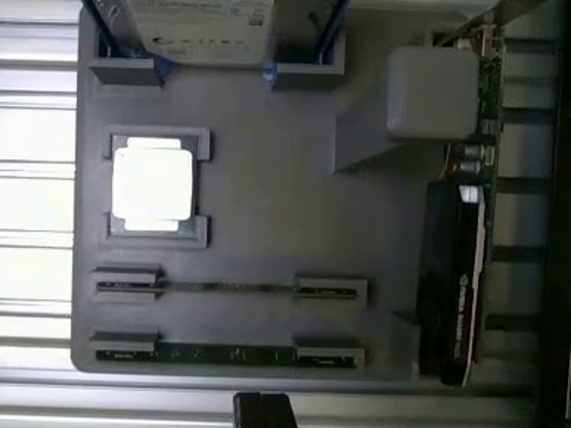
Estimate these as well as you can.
In camera coordinates, the hard drive at (196, 3) has a depth of 0.230 m.
Pixel (124, 22) is at a depth of 0.252 m.
From where the picture was taken, the grey parts tray at (248, 171) is about 0.321 m away.
The picture puts the upright expansion card at (450, 266) at a depth of 0.263 m.
The 3D distance between the upright expansion card at (450, 266) and the hard drive at (196, 3) comes to 0.154 m.
The distance from the grey parts tray at (248, 171) to the square processor at (157, 183) is 0.051 m.
In camera coordinates, pixel (275, 42) has a depth of 0.277 m.
